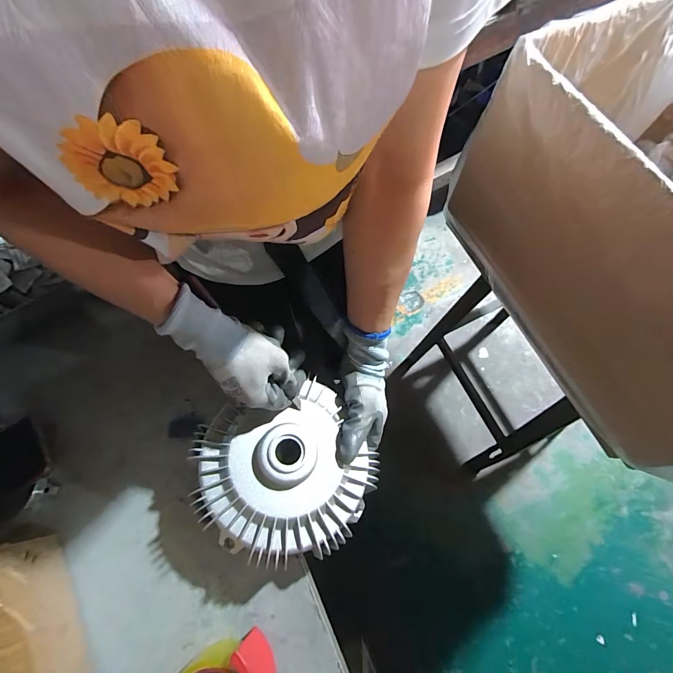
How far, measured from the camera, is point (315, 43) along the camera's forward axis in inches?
5.26

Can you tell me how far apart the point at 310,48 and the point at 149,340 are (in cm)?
40.6

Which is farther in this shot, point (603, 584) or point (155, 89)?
point (603, 584)

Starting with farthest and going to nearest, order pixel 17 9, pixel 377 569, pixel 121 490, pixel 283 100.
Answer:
pixel 377 569 → pixel 121 490 → pixel 283 100 → pixel 17 9

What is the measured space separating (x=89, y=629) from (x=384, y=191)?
517mm

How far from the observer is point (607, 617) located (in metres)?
0.949

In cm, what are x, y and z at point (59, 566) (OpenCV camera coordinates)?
(-29.3, 24.3, 37.7)

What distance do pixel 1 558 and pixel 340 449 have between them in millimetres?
318

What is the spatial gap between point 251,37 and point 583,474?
1.296m

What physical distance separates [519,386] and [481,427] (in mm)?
190

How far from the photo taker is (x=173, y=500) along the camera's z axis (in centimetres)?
40.9

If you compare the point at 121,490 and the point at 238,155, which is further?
the point at 121,490

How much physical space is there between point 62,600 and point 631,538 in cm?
132.5

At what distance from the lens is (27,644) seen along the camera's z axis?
0.291m

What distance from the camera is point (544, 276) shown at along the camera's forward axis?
0.398 meters

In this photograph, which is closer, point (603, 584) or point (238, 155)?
point (238, 155)

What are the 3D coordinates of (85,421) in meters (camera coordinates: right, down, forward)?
(-0.314, 0.106, 0.446)

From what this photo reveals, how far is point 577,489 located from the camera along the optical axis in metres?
1.044

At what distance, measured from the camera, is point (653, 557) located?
0.990 metres

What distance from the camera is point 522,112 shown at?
0.361 metres

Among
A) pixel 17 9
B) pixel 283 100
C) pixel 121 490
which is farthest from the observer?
pixel 121 490

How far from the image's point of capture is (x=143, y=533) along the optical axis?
40.2 centimetres

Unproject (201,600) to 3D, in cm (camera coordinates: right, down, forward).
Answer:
(-14.2, 27.9, 37.7)
